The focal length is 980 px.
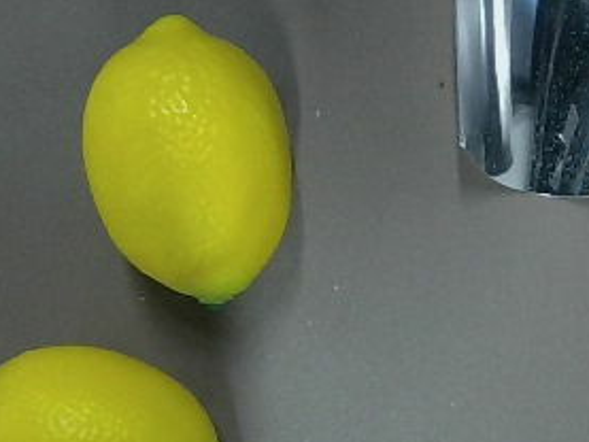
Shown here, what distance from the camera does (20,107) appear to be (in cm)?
37.6

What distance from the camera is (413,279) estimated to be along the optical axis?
0.364 meters

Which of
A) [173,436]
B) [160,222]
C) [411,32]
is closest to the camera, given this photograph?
[160,222]

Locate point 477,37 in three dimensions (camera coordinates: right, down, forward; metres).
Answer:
(0.063, -0.063, 0.334)

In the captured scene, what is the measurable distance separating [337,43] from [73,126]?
0.330ft

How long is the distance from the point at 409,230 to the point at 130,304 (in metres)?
0.107

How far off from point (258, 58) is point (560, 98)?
111 millimetres

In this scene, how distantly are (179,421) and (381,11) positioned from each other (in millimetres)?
161

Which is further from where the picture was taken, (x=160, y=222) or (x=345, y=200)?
(x=345, y=200)

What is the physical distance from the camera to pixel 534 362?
36.1 centimetres

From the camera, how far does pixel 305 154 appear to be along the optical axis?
365 millimetres

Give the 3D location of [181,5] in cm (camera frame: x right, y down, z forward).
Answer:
(-4.0, -7.8, 36.7)

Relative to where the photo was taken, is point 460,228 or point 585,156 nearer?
point 585,156

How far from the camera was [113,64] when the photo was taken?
320mm

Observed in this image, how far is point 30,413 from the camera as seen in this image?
32.3cm

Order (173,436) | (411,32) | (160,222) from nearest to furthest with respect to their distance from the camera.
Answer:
(160,222) → (173,436) → (411,32)

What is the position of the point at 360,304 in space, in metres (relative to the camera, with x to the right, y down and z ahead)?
(0.025, 0.031, 0.366)

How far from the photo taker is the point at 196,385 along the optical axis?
1.230 ft

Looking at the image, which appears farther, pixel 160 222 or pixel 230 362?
pixel 230 362

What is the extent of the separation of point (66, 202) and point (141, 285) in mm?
40

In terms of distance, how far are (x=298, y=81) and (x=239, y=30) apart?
2.8 centimetres

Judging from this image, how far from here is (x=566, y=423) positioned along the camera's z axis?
36.1cm

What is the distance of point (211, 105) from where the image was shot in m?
0.308
